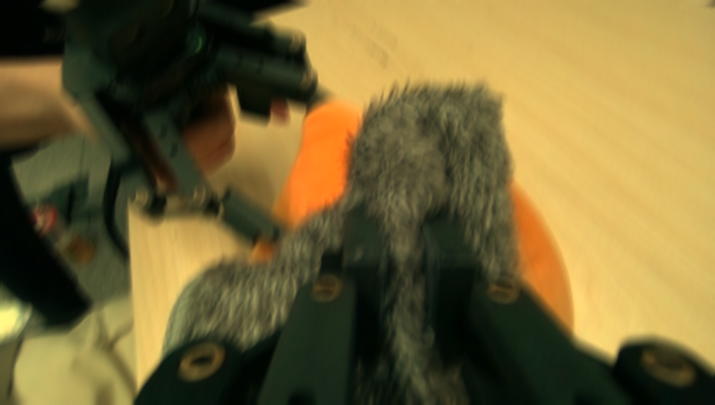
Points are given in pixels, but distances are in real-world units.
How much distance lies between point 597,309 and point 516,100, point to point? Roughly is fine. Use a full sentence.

The distance separating point 597,309 and point 516,100 is roughly 19 centimetres.

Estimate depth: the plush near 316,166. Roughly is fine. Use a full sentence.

In this image, the depth of the plush near 316,166 is roughly 14 centimetres.

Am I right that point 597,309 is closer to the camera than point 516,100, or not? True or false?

True.

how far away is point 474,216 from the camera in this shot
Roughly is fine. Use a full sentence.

In this image, the depth of point 474,216 is roughly 10 centimetres.

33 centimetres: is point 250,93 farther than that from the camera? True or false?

False.

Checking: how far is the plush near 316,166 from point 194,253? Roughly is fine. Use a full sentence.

The straight-line distance between the plush near 316,166 and point 194,253 is 15 centimetres.

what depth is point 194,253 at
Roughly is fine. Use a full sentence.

Point 194,253 sits 25 centimetres from the camera.

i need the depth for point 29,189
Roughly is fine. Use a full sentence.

The depth of point 29,189 is 135 centimetres.

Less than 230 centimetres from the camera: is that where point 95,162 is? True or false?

True.

